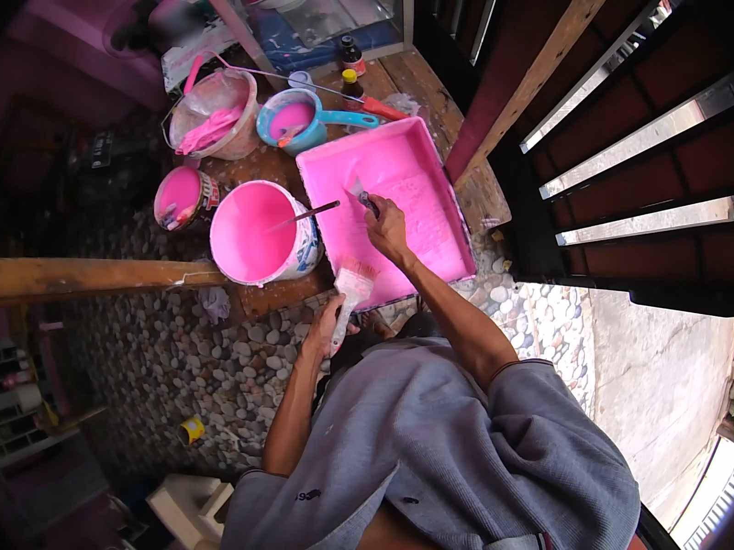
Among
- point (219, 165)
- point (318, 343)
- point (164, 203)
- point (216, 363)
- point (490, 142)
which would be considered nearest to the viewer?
point (490, 142)

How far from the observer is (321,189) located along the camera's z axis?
0.585 metres

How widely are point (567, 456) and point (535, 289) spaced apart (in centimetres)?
136.1

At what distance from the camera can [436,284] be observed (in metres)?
0.406

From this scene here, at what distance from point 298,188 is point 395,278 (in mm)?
308

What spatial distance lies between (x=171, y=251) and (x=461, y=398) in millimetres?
1906

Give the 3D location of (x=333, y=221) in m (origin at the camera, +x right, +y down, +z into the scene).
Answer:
(-0.069, -0.110, 0.576)

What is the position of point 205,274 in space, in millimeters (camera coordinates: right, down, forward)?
(-327, -3, 506)

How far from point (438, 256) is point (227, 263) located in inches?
16.13

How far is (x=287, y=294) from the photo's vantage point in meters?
0.630

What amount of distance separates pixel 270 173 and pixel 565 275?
988 millimetres

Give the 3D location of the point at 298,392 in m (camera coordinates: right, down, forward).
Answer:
(-0.107, 0.185, 0.408)

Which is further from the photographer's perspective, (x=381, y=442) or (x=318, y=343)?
(x=318, y=343)

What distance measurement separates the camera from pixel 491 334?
34.8 cm

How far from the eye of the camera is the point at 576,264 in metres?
0.743

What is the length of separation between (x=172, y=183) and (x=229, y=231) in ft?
0.751

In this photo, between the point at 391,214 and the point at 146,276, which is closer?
the point at 146,276

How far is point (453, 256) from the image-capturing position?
0.558 metres

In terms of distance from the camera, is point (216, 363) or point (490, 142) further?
point (216, 363)

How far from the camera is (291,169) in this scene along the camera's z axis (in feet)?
2.063

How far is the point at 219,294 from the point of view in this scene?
23.51 inches

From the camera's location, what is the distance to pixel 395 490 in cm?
19.3

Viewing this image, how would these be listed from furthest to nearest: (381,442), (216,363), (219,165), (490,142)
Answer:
(216,363) → (219,165) → (490,142) → (381,442)
